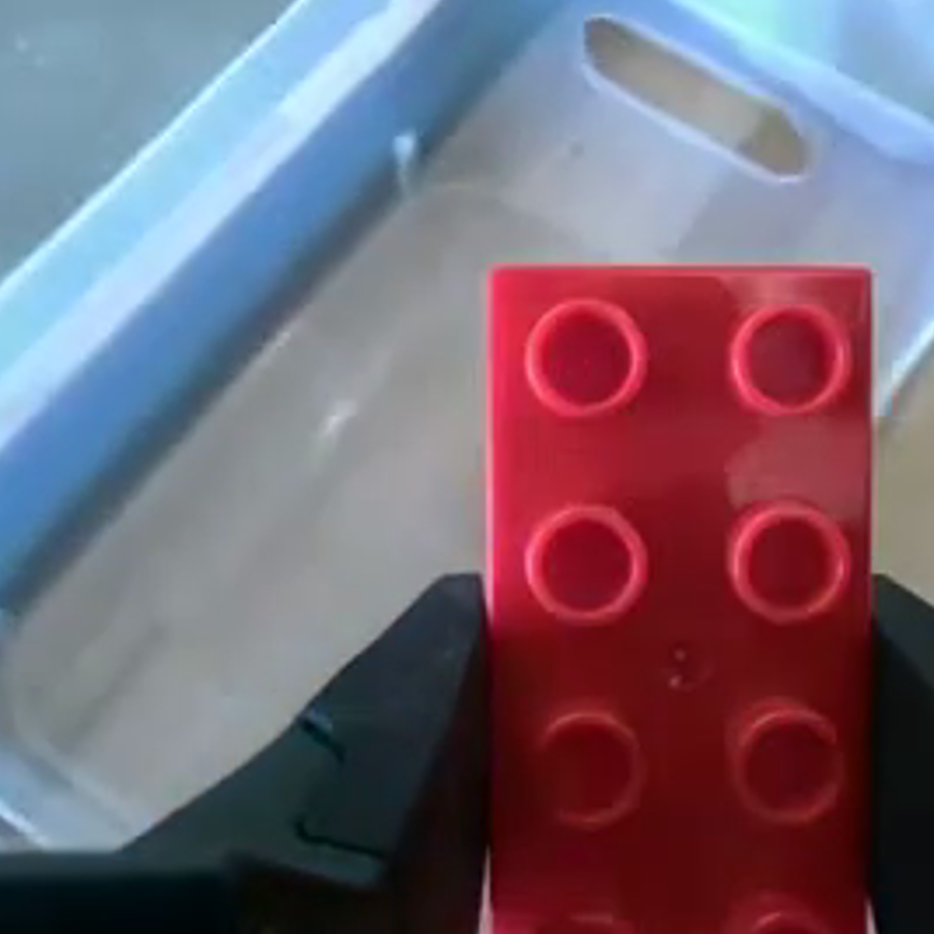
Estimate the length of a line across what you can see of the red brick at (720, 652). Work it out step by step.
Physical size ≈ 3.1 cm
Edge pixels: (487, 652), (869, 652)
Size in pixels = 869 - 487 = 382 px
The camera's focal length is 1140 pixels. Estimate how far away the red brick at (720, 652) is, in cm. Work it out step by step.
Distance = focal length · physical size / size in pixels = 1140 · 3.1 / 382 = 9.3 cm
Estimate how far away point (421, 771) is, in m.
0.069
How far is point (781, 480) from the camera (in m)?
0.091
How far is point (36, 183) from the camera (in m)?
1.293
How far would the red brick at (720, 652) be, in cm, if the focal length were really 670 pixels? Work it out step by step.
Distance = focal length · physical size / size in pixels = 670 · 3.1 / 382 = 5.4 cm
